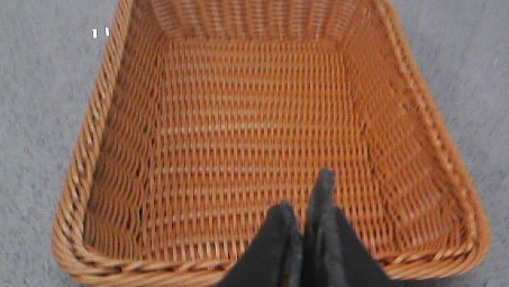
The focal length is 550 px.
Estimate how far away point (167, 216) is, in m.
0.37
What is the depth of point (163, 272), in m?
0.27
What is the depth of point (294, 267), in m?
0.10
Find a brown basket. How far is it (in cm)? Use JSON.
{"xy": [244, 82], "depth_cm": 49.0}
